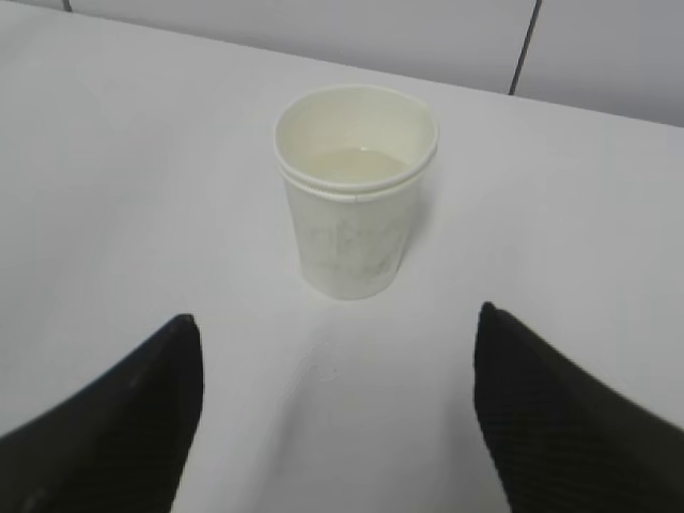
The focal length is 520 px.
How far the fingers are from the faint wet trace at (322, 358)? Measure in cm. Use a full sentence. The separation between the fingertips and the faint wet trace at (322, 358) measures 13.6cm.
